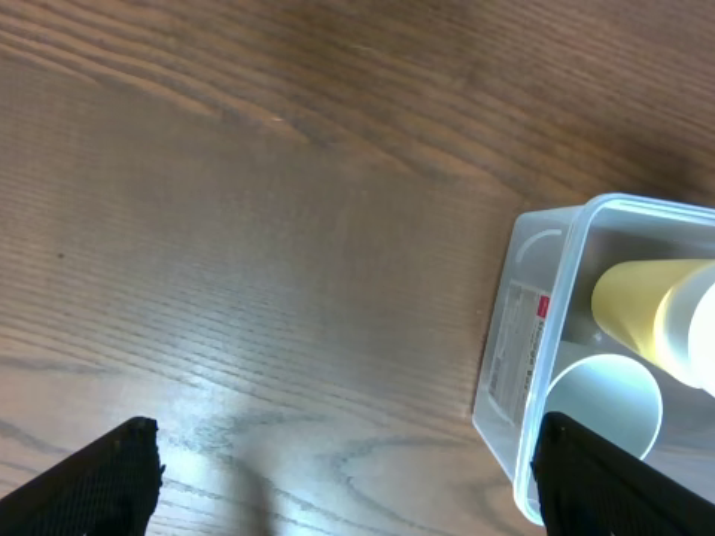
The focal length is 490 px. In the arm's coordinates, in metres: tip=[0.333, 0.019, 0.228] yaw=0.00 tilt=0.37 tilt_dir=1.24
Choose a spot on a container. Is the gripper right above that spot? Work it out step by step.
Container: at (712, 453)
Going straight down, the gripper lands at: (291, 281)
Error right in the image ≈ 0.336 m
Error up in the image ≈ -0.142 m
Image right, in the arm's axes = (cos(yaw), sin(yaw)) = (cos(0.00), sin(0.00)) = (1.000, 0.000)
Image up, in the arm's axes = (-sin(yaw), cos(yaw)) = (0.000, 1.000)
Move = error right * image right + error up * image up = 0.336 * (1.000, 0.000) + (-0.142) * (0.000, 1.000) = (0.336, -0.142) m
New position = tip + move = (0.333, 0.019) + (0.336, -0.142) = (0.669, -0.123) m
Length of the move = sqrt(0.336^2 + (-0.142)^2) = 0.365 m
Lined up (within 0.02 m)? 0.365 >= 0.02, so no
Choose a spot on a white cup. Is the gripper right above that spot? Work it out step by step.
White cup: at (604, 387)
Going straight down, the gripper lands at: (291, 281)
Error right in the image ≈ 0.180 m
Error up in the image ≈ -0.055 m
Image right, in the arm's axes = (cos(yaw), sin(yaw)) = (cos(0.00), sin(0.00)) = (1.000, 0.000)
Image up, in the arm's axes = (-sin(yaw), cos(yaw)) = (0.000, 1.000)
Move = error right * image right + error up * image up = 0.180 * (1.000, 0.000) + (-0.055) * (0.000, 1.000) = (0.180, -0.055) m
New position = tip + move = (0.333, 0.019) + (0.180, -0.055) = (0.513, -0.036) m
Length of the move = sqrt(0.180^2 + (-0.055)^2) = 0.188 m
Lined up (within 0.02 m)? 0.188 >= 0.02, so no
